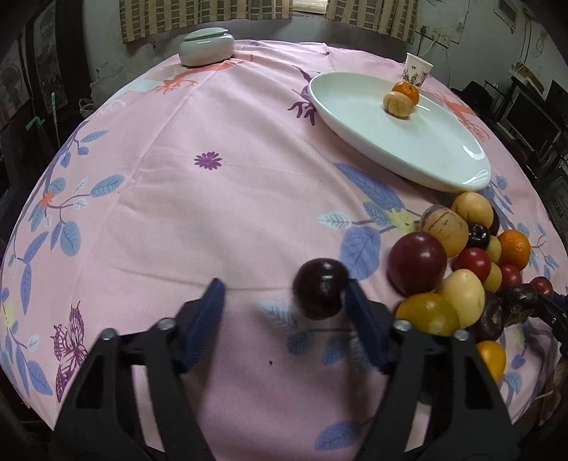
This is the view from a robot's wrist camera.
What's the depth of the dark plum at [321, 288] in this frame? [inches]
It's about 4.1in away.
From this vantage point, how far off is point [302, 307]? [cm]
I'd say 10.9cm.
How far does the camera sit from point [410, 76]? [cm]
It's 36.6cm away.
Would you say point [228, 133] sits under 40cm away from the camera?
yes
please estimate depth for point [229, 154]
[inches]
Looks like 7.3in.
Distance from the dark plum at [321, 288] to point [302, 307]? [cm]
Approximately 1.6cm.
